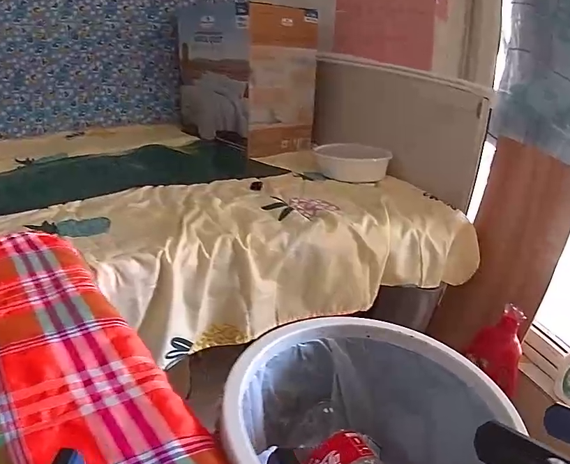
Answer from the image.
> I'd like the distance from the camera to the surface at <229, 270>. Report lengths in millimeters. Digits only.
692
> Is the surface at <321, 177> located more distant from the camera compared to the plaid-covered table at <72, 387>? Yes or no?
Yes.
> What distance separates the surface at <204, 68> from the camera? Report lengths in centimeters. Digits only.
138.1
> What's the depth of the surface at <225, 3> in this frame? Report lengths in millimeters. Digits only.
1207
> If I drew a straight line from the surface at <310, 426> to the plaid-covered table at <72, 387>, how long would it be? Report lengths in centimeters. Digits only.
23.1
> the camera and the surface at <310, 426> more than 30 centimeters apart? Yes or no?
Yes.
